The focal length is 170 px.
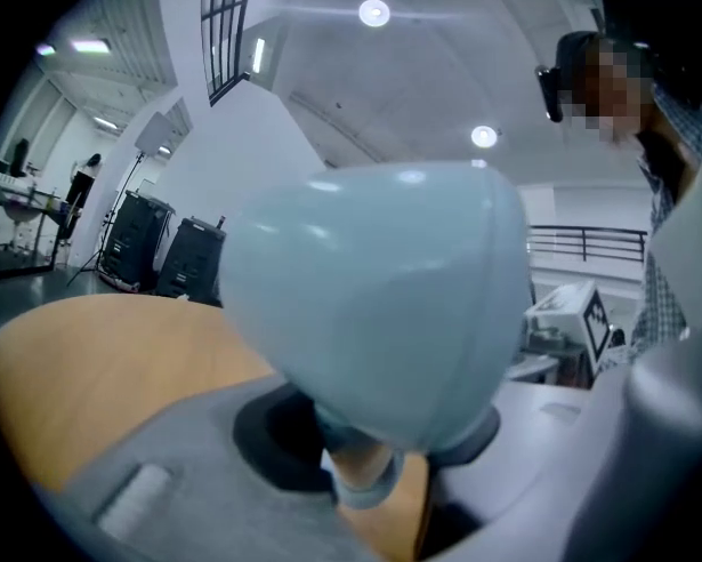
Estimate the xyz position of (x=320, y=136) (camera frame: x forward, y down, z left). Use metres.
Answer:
(5.055, -5.208, 1.161)

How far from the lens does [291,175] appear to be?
7.804ft

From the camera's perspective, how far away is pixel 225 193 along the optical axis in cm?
195.3

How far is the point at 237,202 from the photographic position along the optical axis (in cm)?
206.4

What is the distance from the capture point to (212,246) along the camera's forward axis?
1.537 m

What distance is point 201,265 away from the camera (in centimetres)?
149.8

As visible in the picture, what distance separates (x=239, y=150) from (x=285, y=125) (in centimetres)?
88.4

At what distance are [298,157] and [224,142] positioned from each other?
3.840ft

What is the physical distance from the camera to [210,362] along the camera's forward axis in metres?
0.294

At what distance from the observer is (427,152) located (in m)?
4.174

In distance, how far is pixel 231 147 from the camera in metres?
1.831

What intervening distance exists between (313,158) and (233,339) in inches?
120.54

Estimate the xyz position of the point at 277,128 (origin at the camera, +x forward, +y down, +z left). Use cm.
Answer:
(208.3, -242.6, 119.3)

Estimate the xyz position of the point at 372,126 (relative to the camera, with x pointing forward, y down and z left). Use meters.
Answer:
(4.102, -4.697, -0.612)

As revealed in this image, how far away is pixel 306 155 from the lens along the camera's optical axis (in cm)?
242.8
